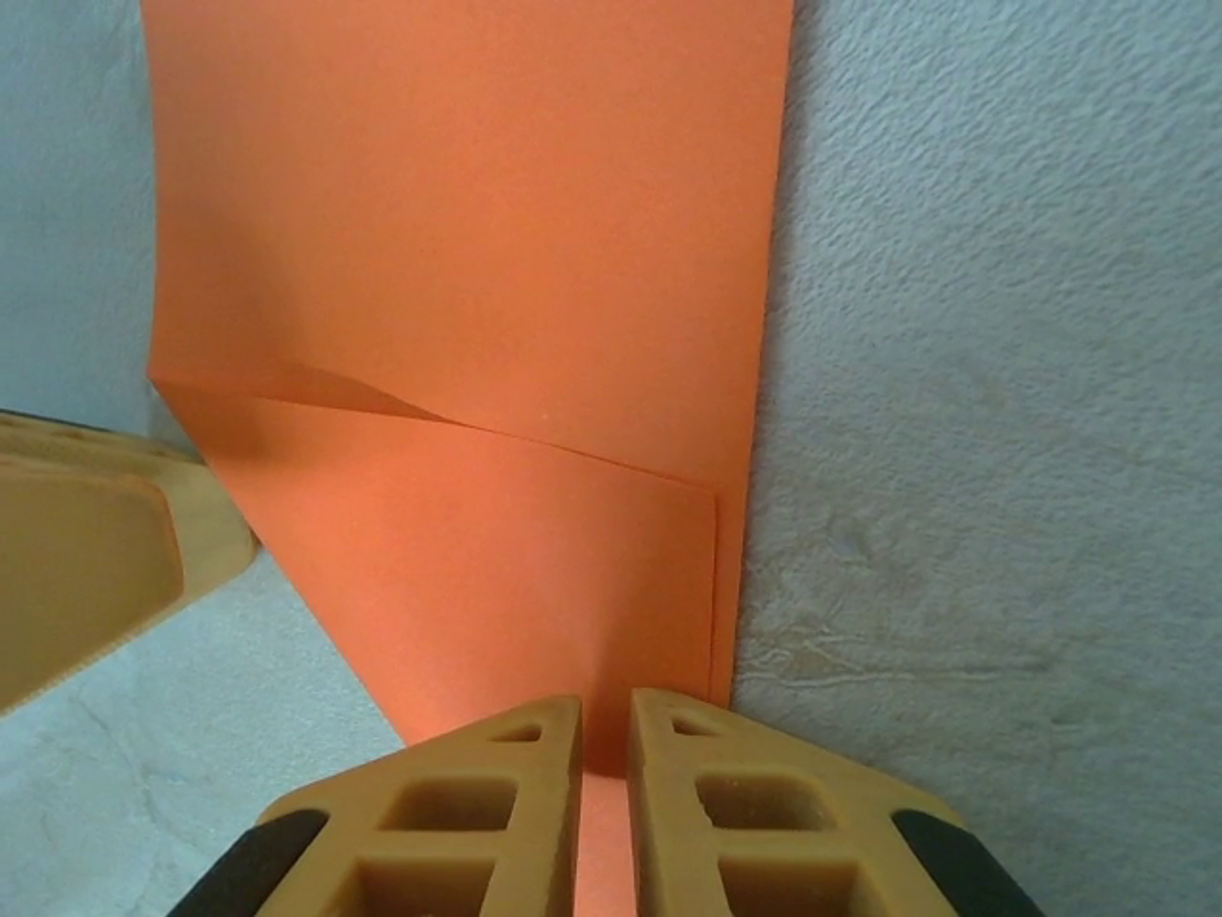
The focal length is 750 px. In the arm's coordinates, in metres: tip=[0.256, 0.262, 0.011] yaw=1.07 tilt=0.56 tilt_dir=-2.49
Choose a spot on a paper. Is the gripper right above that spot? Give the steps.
Paper: pixel (478, 289)
Going straight down, the gripper lands at: (612, 725)
Gap right in the picture ≈ -0.017 m
Gap up in the picture ≈ 0.052 m
Picture right, in the arm's axes = (cos(yaw), sin(yaw)) = (cos(1.07), sin(1.07)) = (0.480, 0.877)
Picture up, in the arm's axes = (-sin(yaw), cos(yaw)) = (-0.877, 0.480)
Move = gap right × picture right + gap up × picture up = -0.017 × (0.480, 0.877) + 0.052 × (-0.877, 0.480) = (-0.054, 0.010) m
New position = tip + move = (0.256, 0.262) + (-0.054, 0.010) = (0.202, 0.272) m
Distance to move = √((-0.054)² + 0.010²) = 0.055 m
Lined up (within 0.02 m)? 0.055 ≥ 0.02, so no
